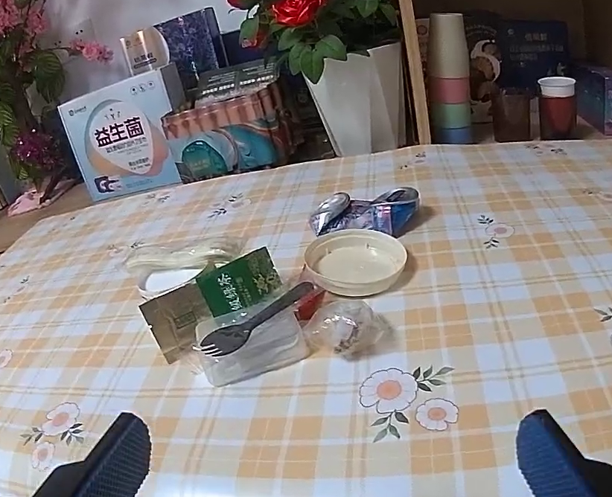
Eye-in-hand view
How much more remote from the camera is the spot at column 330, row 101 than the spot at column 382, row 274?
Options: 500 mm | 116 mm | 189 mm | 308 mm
308 mm
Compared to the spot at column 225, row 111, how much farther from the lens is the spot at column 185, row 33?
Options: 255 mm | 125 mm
125 mm
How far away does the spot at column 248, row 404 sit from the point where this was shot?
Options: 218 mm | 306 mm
306 mm
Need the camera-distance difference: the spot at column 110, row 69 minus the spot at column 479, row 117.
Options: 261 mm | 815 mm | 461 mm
261 mm
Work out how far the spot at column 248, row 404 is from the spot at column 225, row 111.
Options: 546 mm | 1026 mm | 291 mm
546 mm
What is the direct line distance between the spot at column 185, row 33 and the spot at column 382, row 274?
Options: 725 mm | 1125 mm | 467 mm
725 mm
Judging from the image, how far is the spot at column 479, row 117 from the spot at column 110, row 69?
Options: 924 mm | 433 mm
924 mm
